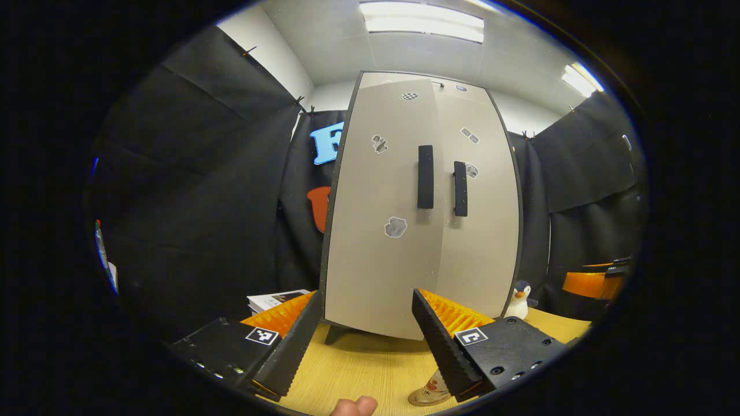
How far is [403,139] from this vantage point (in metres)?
0.41

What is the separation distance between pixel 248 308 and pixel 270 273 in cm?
25.7

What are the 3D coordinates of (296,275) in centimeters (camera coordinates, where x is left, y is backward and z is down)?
(37.5, -84.3, 37.9)

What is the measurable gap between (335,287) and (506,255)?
45.4cm

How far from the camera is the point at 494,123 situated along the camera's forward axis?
1.440 feet

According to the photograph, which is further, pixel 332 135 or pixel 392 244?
pixel 332 135

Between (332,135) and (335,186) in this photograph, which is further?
(332,135)

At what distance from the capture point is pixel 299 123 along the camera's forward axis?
1.03m

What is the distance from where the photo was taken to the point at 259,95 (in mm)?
649

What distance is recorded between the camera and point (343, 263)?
0.41 m

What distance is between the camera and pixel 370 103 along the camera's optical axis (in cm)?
47.4

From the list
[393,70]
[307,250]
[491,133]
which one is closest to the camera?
[491,133]

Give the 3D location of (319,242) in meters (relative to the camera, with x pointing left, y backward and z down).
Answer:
(0.248, -0.892, 0.183)

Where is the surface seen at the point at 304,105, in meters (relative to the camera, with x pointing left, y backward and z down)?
(0.502, -1.149, -0.919)

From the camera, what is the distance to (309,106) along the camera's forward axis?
44.90 inches

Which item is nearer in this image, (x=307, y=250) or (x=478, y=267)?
(x=478, y=267)

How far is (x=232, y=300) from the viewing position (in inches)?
21.18

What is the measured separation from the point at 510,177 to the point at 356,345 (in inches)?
28.97

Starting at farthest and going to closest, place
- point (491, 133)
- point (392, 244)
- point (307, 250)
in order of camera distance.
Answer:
1. point (307, 250)
2. point (491, 133)
3. point (392, 244)

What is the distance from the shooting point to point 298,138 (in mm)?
986

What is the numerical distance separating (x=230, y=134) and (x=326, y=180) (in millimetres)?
551

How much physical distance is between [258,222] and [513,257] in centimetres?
98.8

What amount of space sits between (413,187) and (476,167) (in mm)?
215
